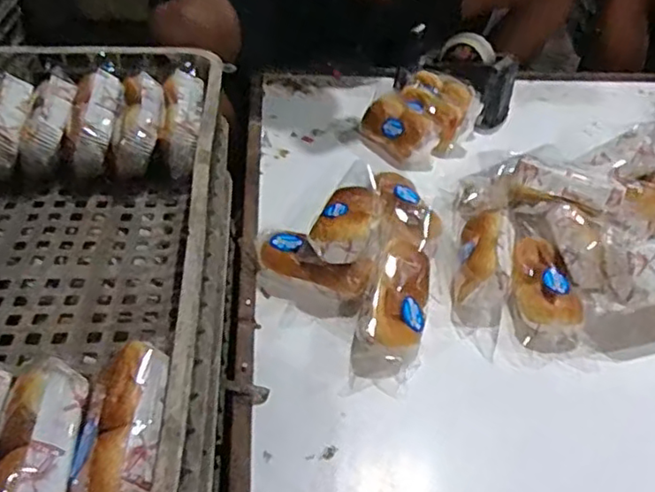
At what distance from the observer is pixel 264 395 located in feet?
2.075

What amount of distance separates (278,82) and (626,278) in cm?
70.8

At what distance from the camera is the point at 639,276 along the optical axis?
2.168ft

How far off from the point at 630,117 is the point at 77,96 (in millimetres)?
915

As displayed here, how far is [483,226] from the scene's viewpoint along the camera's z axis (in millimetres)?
766

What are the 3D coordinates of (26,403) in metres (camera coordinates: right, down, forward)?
(-0.196, 0.103, 0.404)

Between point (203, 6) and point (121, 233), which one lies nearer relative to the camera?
point (121, 233)

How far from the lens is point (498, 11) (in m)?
1.207

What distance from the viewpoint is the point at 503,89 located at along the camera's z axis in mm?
1010

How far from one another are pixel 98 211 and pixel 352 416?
343mm

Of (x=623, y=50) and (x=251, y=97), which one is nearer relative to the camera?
(x=251, y=97)

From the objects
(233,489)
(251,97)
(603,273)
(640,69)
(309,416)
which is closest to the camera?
(233,489)

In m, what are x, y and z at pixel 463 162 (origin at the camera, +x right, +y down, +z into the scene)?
(0.212, -0.130, 0.967)

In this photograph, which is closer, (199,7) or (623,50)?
(199,7)

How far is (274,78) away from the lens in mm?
1149

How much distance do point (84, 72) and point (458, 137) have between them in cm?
54.9

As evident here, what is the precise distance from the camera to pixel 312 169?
3.118 ft

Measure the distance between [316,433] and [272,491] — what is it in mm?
71

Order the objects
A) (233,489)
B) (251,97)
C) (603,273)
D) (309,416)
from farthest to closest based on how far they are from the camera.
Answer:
(251,97) → (603,273) → (309,416) → (233,489)

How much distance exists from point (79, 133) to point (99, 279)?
0.590 ft

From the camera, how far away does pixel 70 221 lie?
649mm

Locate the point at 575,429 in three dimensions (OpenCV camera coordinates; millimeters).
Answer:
(254, 188, 636)

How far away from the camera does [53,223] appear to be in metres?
0.646
